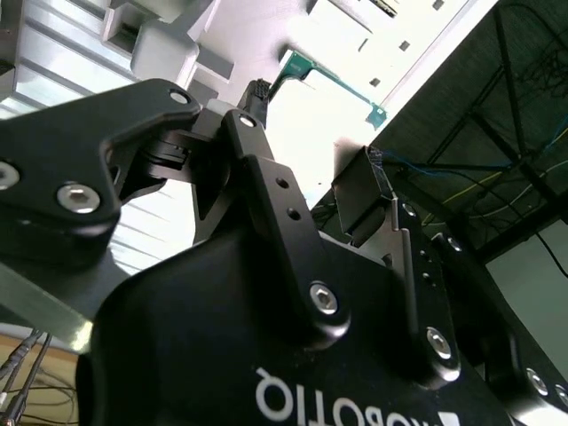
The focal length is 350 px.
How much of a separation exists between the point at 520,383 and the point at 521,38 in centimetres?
132.0

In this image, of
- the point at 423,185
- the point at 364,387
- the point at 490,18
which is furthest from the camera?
the point at 423,185

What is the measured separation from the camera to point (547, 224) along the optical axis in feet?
3.82

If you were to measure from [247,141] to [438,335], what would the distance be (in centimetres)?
7.1

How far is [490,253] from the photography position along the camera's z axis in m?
1.27

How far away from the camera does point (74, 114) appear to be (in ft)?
0.26

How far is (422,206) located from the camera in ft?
4.86

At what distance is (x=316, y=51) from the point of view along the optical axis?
31.0 centimetres

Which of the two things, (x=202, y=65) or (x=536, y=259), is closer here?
(x=202, y=65)

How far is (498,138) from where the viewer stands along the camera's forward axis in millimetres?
1102

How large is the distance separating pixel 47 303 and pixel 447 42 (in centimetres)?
36.1

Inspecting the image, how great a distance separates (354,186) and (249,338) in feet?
0.35

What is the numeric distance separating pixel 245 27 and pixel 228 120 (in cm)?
23.3

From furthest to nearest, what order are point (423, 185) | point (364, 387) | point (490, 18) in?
1. point (423, 185)
2. point (490, 18)
3. point (364, 387)

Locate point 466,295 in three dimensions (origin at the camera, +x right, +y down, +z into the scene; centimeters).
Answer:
(5.7, 2.6, 10.9)

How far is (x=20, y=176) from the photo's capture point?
61 millimetres

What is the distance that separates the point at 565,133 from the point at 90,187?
1665 mm

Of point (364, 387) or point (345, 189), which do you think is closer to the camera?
point (364, 387)

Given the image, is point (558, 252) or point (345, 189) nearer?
point (345, 189)

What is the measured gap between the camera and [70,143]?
0.237ft

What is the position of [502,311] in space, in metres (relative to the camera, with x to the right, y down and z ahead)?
(0.066, 0.030, 0.104)

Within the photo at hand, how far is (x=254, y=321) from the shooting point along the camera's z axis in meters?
0.07

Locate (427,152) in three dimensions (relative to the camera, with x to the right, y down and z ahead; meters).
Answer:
(0.547, -0.225, 1.321)
